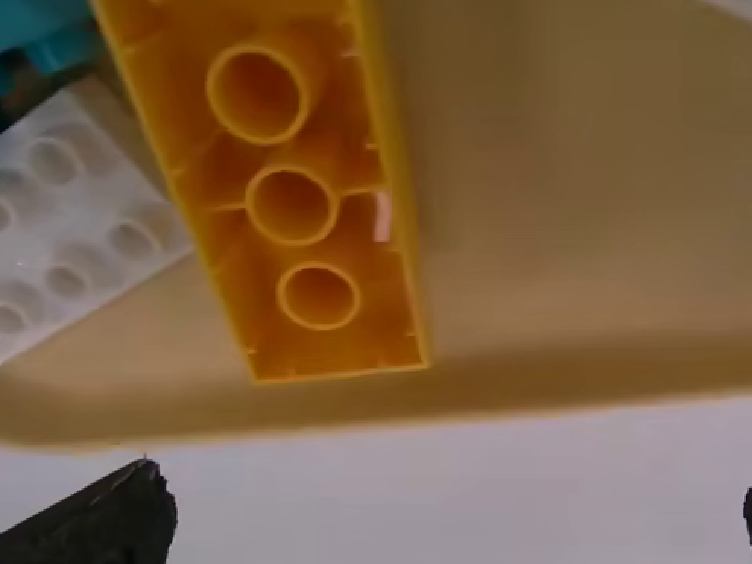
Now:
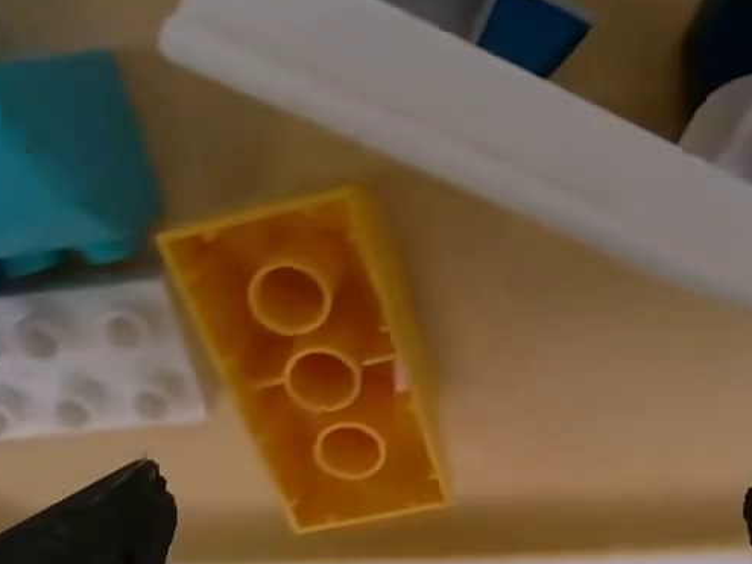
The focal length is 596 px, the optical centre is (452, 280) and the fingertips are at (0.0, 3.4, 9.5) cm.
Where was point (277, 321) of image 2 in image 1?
[241, 125]
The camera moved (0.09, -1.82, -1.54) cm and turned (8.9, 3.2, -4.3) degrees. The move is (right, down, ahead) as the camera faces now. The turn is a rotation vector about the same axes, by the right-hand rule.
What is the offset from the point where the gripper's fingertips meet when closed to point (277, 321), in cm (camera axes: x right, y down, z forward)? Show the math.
Match in image 1: (241, 125)
Lens distortion: small
Without the rotation = (241, 125) rotated by (-8.9, -3.2, 4.3) degrees = (218, 202)
Parallax in y = 202 - 321 = -119 px
Pixels from centre = 202 - 280 = -78 px
Depth = (focal length * move down - pixels from centre * move ahead) / parallax = (596 * (-1.82) - (-78) * (-1.54)) / (-119) = (-1084.72 - 120.12) / (-119) = -1204.84 / (-119) = 10.1 cm
Right of the camera = (x - centre x) * depth / focal length = (277 - 452) * 10.1 / 596 = -3.0 cm
Down from the camera = (y - centre y) * depth / focal length = (321 - 280) * 10.1 / 596 = 0.7 cm
Offset = (right, down, depth) - fingertips = (-3.0, 0.7, 10.1) - (0.0, 3.4, 9.5) = (-3.0, -2.7, 0.6) cm
If I closed now, would that point be between the fingertips? no
